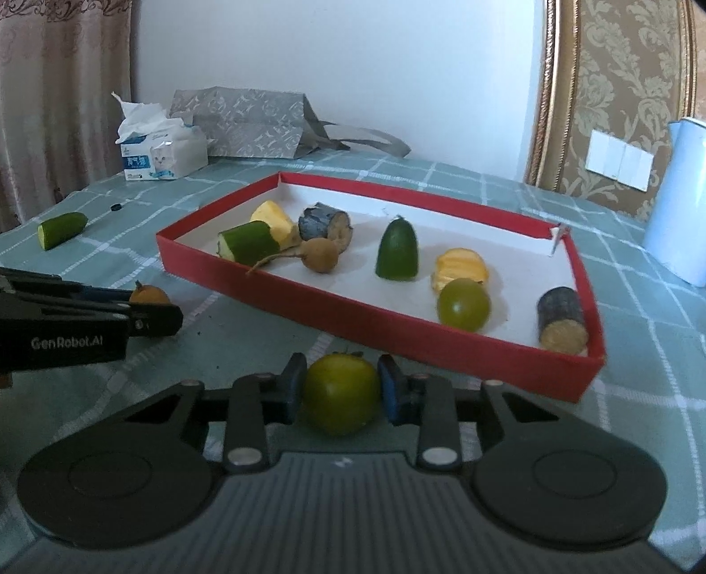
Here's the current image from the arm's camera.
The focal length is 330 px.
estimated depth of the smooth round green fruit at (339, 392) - 11.6 cm
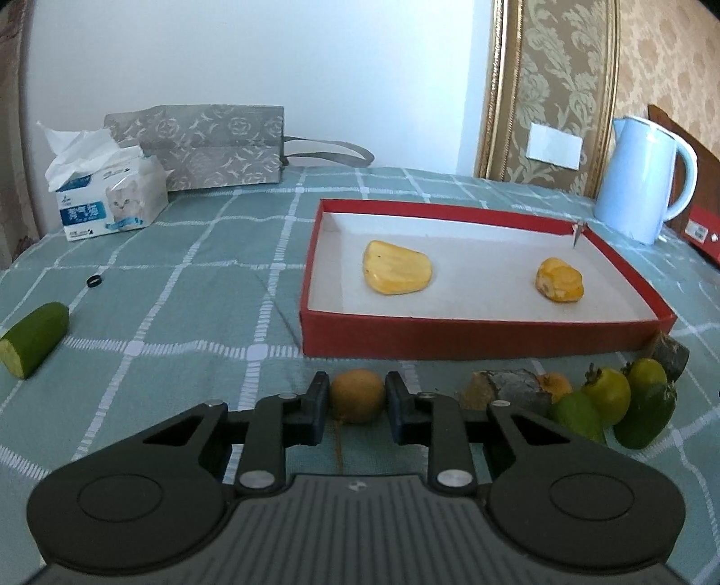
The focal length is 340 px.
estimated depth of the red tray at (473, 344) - 19.0 cm
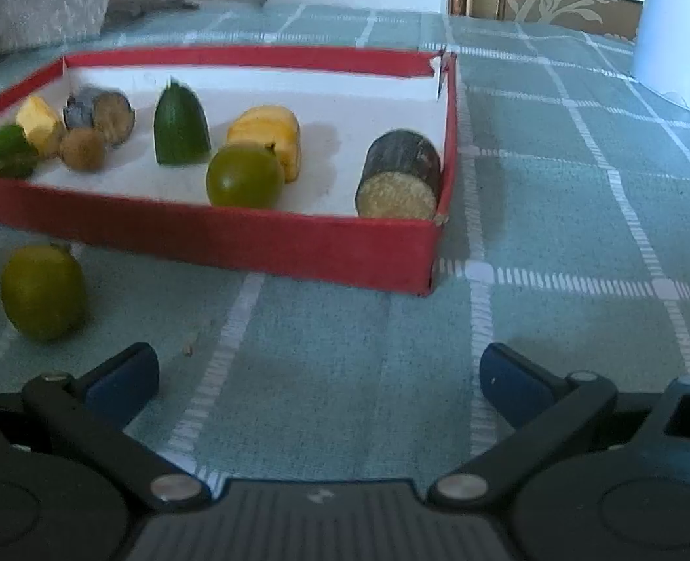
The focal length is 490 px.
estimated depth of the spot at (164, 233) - 18.7 cm
